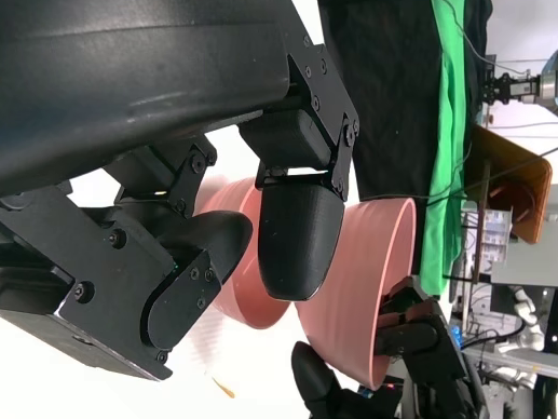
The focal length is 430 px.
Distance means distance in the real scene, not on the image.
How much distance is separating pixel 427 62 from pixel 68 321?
856 millimetres

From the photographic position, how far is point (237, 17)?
3.17 inches

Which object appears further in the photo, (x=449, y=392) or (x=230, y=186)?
(x=230, y=186)

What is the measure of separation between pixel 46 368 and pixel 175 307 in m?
0.172

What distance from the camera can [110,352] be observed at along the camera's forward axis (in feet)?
0.290

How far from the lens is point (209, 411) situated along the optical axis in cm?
37.0

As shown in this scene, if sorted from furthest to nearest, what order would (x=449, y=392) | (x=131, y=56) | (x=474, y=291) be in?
(x=474, y=291), (x=449, y=392), (x=131, y=56)

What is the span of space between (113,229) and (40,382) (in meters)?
0.188

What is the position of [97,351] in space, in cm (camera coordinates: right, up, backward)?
(-3.7, -2.9, -9.0)

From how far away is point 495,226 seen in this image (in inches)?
40.86

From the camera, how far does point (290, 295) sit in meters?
0.134

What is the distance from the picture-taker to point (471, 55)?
3.513ft

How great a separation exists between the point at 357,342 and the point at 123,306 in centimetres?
15.6

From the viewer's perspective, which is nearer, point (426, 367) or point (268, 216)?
point (268, 216)

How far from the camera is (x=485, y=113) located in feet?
4.763

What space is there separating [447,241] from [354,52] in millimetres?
558

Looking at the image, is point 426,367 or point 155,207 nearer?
point 155,207

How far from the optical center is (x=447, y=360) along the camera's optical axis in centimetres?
21.6

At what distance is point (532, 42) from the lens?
1.533 m

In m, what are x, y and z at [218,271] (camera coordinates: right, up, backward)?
(-0.016, -0.017, -0.118)

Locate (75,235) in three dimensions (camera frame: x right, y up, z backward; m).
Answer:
(-0.036, -0.005, -0.077)

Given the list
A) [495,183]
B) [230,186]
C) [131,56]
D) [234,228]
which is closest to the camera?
[131,56]

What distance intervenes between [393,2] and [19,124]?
0.826 m
